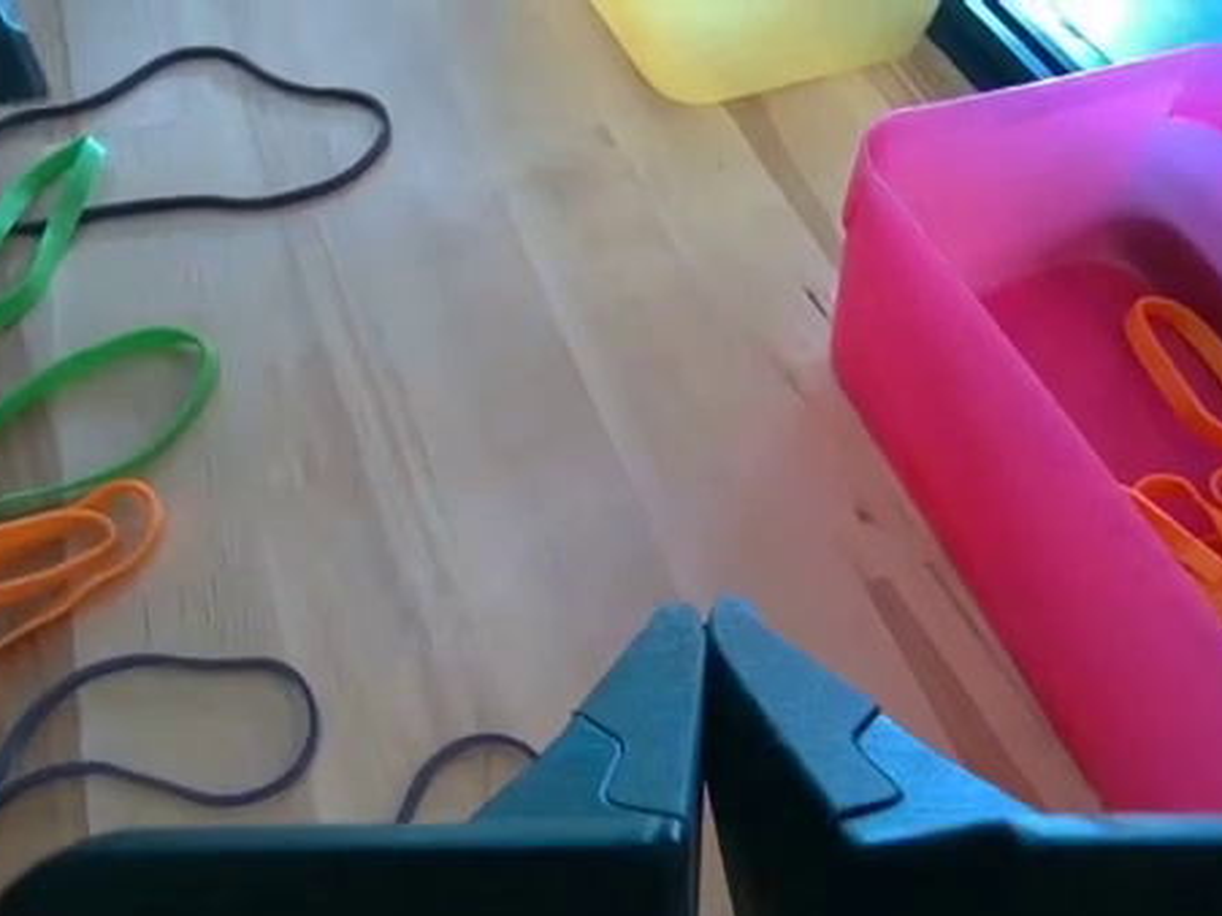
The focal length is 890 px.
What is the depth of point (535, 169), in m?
0.29
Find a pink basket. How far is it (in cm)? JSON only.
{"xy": [1171, 177], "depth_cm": 25.1}
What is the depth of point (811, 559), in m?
0.22
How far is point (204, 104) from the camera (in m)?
0.29
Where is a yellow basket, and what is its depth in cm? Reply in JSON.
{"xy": [713, 50], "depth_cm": 28.8}
